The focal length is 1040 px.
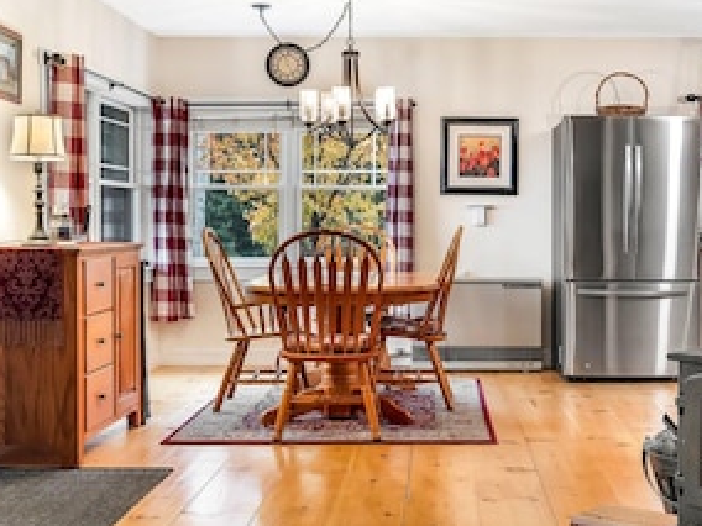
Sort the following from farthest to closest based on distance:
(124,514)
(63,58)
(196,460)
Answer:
1. (63,58)
2. (196,460)
3. (124,514)

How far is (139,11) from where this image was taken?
6.36 meters

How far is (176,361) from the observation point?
7.25 meters

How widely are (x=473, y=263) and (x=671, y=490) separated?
4.14m

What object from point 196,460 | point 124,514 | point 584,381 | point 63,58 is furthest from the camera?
point 584,381

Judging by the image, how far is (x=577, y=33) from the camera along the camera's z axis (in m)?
6.78

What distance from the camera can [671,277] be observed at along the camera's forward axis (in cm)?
631

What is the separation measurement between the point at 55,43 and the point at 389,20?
2077 mm

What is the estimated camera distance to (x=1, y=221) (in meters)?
4.73

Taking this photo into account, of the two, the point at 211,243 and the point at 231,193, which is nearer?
the point at 211,243

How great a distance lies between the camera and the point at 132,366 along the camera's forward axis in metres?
5.13

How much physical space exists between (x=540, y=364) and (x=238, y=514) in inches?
141

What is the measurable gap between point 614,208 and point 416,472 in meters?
2.81

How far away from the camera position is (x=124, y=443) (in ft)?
15.9

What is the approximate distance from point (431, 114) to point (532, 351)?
174 centimetres

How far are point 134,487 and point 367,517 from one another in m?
0.98

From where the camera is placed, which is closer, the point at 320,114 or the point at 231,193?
the point at 320,114

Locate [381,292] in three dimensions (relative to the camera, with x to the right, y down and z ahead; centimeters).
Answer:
(15, 13, 478)

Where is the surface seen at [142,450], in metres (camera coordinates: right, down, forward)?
(-0.90, 0.82, 4.68)

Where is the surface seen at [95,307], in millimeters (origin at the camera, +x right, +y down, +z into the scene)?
(-1088, 189, 4598)

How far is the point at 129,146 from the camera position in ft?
23.1

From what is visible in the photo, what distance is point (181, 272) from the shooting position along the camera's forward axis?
7.09 m

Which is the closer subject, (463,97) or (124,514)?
(124,514)
